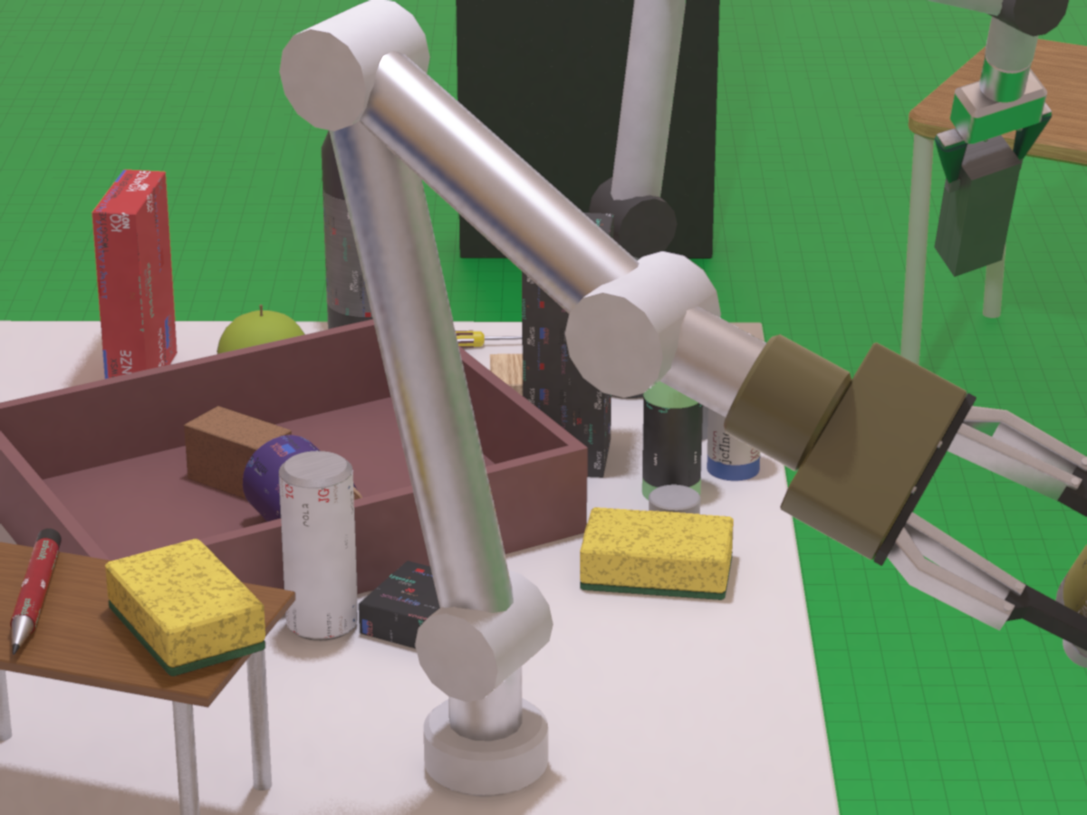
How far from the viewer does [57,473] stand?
2262 mm

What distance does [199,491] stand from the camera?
2240 millimetres

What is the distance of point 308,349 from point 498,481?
29.1 centimetres

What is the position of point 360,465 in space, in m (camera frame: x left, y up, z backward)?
(0.151, -0.048, -2.280)

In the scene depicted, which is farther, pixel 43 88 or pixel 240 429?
pixel 43 88

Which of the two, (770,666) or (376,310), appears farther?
(770,666)

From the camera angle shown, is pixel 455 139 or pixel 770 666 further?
pixel 770 666

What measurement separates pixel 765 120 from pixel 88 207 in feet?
4.218

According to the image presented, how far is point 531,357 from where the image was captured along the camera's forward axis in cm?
222.4

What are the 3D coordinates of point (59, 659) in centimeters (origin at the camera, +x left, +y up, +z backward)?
(30.3, -15.8, -172.7)

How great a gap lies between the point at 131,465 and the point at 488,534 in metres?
0.568

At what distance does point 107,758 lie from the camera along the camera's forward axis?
6.217 ft

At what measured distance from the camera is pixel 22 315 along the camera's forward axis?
4398mm

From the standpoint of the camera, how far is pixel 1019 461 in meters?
1.584

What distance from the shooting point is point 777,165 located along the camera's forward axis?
4.990 metres

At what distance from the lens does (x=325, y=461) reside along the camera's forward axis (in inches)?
78.79

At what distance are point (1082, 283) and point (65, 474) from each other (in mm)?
2592
